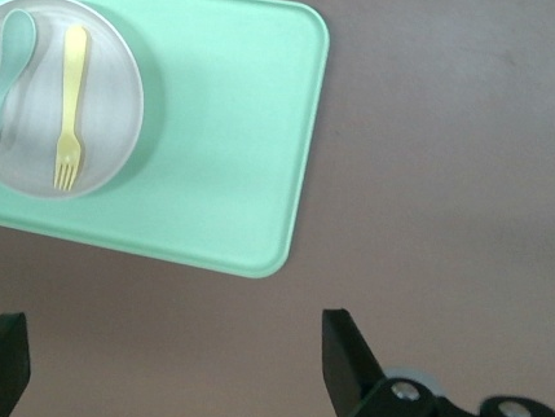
Measured at the fingertips, my distance to the plate seen at (109, 115) is 351 mm.
Measured at the fingertips, my distance to the spoon seen at (17, 27) is 395 mm.
Measured at the fingertips, my distance to the fork seen at (69, 148) is 361 mm.
